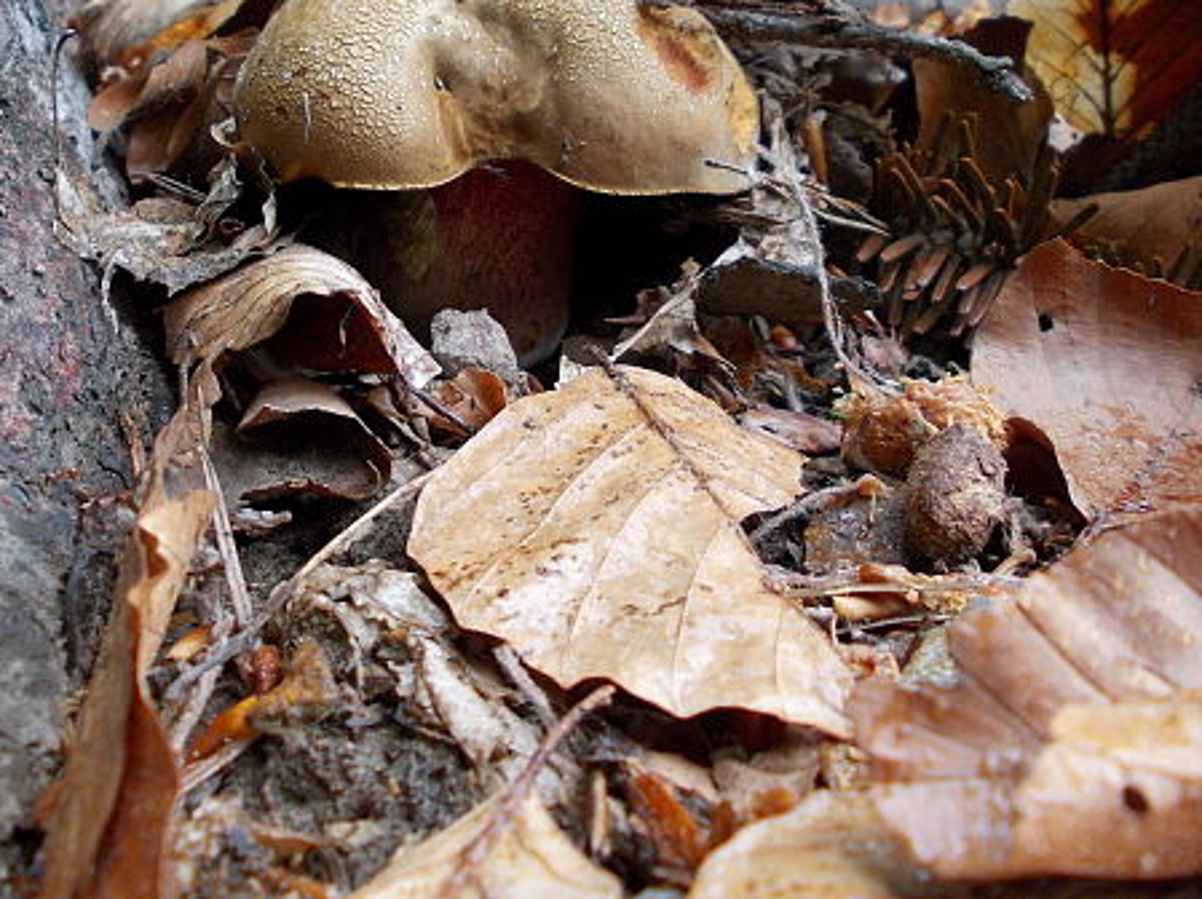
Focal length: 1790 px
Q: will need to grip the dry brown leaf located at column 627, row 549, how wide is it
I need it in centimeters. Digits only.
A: 4.3
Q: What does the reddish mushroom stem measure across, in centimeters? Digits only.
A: 3.9
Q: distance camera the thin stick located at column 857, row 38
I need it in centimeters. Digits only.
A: 31.8
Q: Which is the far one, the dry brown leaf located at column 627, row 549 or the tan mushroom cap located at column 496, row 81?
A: tan mushroom cap
